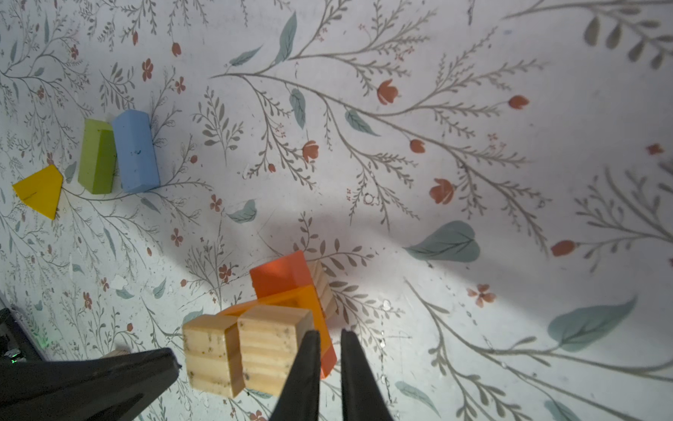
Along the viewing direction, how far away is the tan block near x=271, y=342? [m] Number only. 0.102
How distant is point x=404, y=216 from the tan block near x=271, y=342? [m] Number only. 0.084
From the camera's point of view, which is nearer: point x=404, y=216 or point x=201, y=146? point x=404, y=216
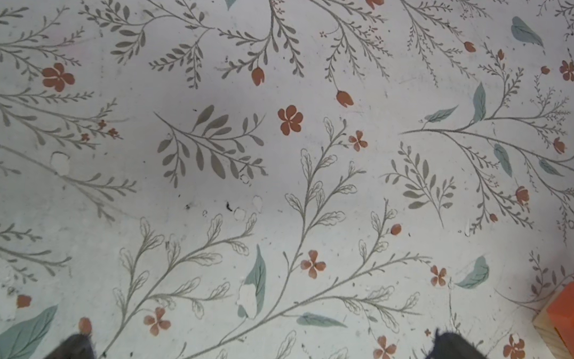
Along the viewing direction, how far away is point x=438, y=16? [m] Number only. 0.258
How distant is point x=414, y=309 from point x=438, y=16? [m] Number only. 0.189
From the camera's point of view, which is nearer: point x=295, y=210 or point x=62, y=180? point x=62, y=180
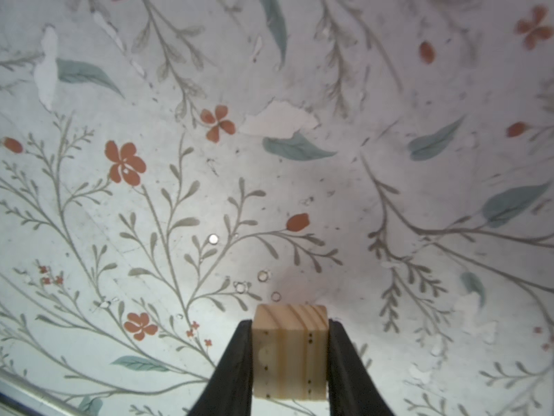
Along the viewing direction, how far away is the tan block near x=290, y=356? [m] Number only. 0.085
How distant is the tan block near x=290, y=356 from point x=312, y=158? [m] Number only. 0.074
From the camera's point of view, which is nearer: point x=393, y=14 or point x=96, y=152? point x=393, y=14
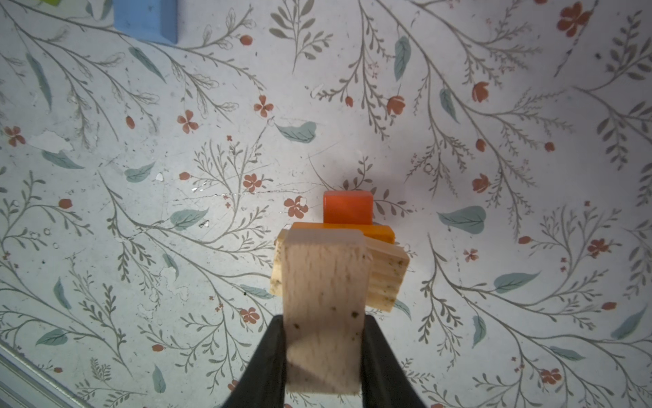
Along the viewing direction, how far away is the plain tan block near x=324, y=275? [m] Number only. 0.077
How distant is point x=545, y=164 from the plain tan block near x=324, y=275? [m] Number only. 0.173
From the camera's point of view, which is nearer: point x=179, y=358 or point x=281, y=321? point x=281, y=321
